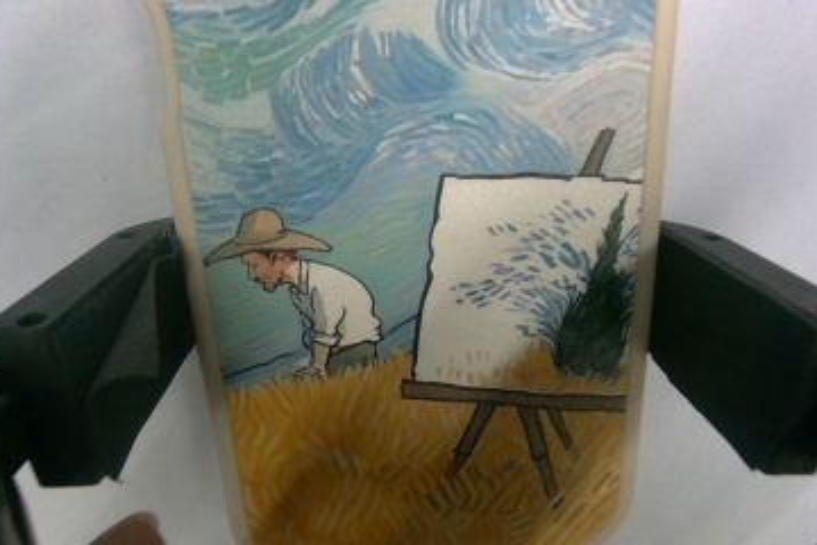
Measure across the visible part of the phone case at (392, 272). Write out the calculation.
Real span ≈ 8.0 cm
Opposite edges: (189, 272), (652, 272)
Apparent span = 652 − 189 = 463 px
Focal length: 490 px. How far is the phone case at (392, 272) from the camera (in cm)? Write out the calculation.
Distance = focal length × real span / apparent span = 490 × 8.0 / 463 = 8.5 cm
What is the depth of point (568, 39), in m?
0.07
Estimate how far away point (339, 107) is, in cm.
7.4
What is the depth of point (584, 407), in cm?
8.7
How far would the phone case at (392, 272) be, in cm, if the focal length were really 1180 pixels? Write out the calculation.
Distance = focal length × real span / apparent span = 1180 × 8.0 / 463 = 20.4 cm
